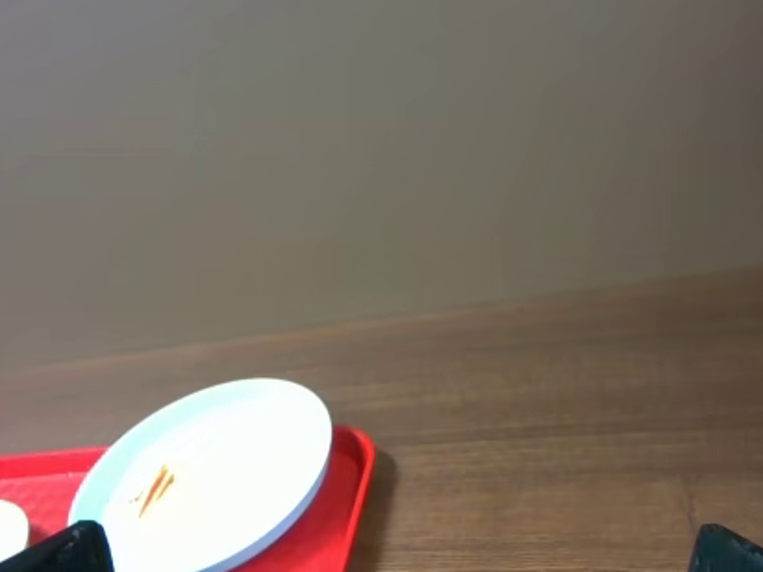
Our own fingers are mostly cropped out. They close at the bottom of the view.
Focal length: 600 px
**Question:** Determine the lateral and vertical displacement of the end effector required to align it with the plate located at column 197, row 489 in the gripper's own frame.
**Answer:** left 14.4 centimetres, then down 20.4 centimetres

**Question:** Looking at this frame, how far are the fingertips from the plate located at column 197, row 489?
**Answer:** 36.2 centimetres

